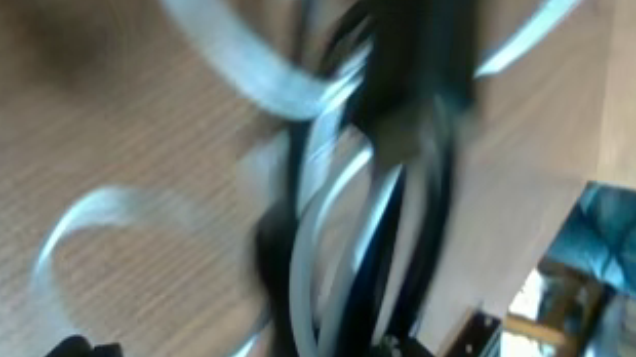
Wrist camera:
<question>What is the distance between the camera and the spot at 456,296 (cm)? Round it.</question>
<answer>around 52 cm</answer>
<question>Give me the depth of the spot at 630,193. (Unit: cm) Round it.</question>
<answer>around 171 cm</answer>
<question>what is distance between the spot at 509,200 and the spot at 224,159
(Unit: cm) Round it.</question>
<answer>around 39 cm</answer>
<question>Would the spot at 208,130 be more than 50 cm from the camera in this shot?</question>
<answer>no</answer>
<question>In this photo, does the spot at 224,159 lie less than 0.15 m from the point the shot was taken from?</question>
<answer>no</answer>
